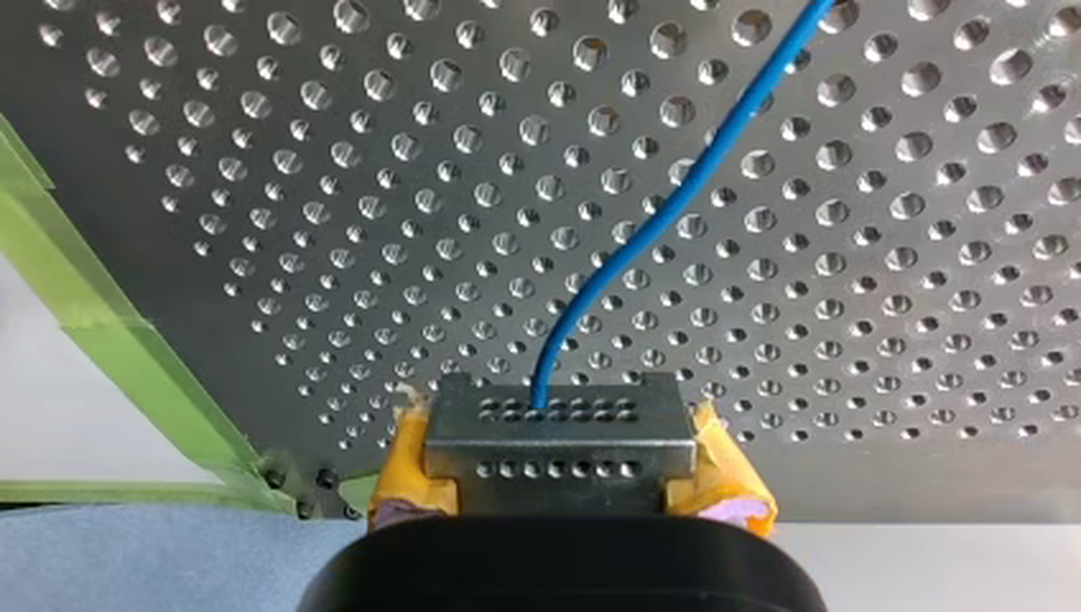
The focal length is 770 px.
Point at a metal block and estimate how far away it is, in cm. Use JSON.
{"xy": [562, 432], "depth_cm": 11.4}
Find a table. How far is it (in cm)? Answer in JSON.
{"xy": [893, 317], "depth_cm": 25.6}
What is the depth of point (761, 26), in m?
0.191
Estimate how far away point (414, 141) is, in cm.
23.2
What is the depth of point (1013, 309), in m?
0.246
